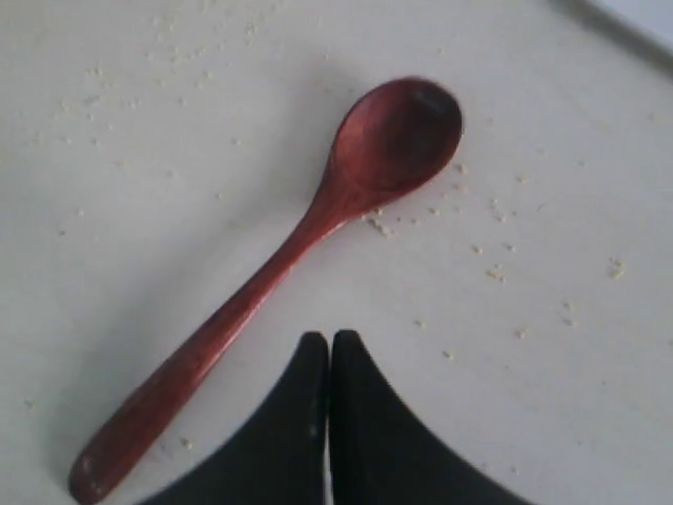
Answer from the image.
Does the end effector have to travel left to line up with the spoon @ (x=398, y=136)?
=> No.
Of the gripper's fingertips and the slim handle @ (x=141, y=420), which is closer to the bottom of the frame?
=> The slim handle @ (x=141, y=420).
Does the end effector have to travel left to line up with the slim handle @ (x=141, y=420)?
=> Yes.
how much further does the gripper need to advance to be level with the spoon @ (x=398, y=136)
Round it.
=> About 9 cm.
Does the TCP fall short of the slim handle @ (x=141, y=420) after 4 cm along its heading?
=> No.
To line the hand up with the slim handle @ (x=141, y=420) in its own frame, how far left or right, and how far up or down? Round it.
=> 6 cm left, 4 cm down.
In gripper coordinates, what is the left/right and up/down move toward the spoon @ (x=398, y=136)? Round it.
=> 3 cm right, 4 cm up.
